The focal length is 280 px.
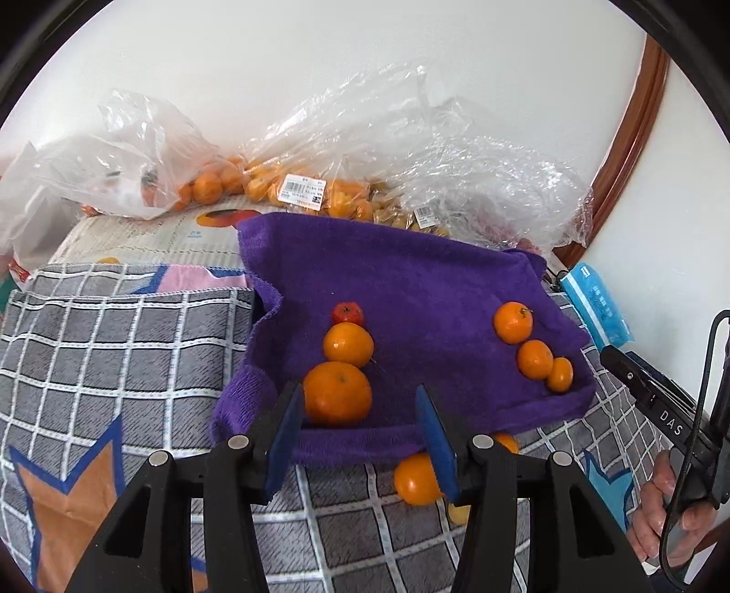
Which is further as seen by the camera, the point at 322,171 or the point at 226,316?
the point at 322,171

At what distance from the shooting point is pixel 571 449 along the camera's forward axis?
0.197 metres

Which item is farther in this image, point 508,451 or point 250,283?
point 250,283

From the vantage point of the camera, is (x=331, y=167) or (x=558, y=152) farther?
(x=558, y=152)

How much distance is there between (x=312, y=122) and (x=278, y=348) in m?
0.270

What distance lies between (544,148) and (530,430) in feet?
1.662

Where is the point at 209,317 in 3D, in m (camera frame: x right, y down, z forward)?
(-0.112, 0.001, 0.188)

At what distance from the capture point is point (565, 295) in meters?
0.372

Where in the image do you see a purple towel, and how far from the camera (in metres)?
[424,292], 0.276 metres

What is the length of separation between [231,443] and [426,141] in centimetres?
38.8

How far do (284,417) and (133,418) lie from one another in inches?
5.01

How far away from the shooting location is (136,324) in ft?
0.548

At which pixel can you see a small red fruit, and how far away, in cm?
(347, 314), 20.4 cm

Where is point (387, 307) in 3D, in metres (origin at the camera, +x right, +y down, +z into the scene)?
(0.024, -0.008, 0.248)

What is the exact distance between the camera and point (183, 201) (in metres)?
0.263

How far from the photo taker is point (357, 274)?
0.265 metres

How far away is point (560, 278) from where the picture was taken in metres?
0.402

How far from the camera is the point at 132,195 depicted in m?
0.200

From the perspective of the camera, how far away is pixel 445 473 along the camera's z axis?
7.2cm
